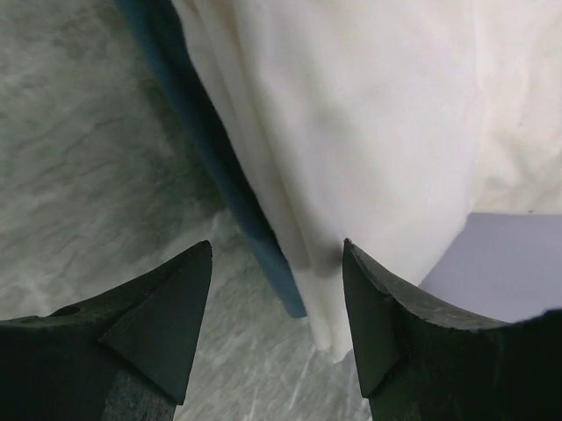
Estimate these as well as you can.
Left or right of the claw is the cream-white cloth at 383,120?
right
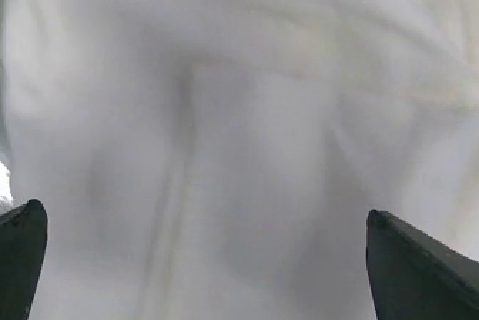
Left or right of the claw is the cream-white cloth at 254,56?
right
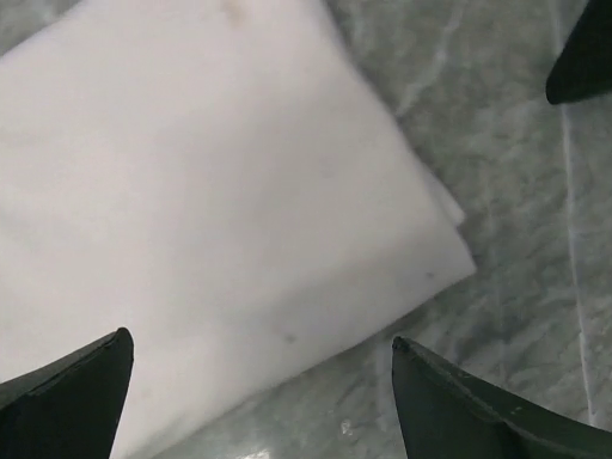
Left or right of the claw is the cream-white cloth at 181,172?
left
